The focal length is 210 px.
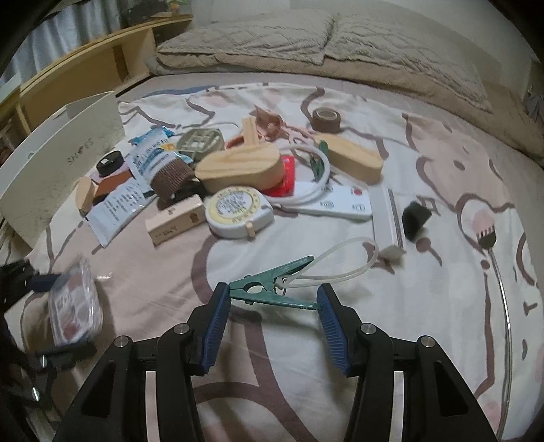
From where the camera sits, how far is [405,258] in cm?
15.2

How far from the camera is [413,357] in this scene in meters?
0.056

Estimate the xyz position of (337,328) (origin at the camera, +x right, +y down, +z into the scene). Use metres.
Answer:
(0.027, 0.044, 0.076)

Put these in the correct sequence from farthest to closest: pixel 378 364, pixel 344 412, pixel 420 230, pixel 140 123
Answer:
pixel 140 123
pixel 420 230
pixel 344 412
pixel 378 364

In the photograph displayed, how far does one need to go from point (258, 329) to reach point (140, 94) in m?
0.819

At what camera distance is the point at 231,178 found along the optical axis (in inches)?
7.46

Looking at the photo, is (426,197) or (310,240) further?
(426,197)

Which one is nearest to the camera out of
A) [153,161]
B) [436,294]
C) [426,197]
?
[436,294]

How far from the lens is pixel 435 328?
0.112 metres

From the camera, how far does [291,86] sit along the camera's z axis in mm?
320

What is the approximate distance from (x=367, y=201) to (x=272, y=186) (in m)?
0.090

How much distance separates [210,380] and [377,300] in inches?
5.03

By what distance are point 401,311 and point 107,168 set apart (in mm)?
396

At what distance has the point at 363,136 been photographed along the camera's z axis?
265 mm

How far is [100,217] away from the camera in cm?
19.0

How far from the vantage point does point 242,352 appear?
0.379 ft

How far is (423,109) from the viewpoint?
0.434 m

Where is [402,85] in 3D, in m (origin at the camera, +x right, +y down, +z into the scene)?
(0.419, -0.454, 0.492)

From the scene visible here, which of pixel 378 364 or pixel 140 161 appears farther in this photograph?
pixel 140 161

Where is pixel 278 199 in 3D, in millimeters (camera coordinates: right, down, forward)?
(6, -19, 185)

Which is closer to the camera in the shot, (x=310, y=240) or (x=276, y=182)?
(x=310, y=240)

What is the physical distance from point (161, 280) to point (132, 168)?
171 millimetres

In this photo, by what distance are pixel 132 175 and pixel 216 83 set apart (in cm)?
45.2
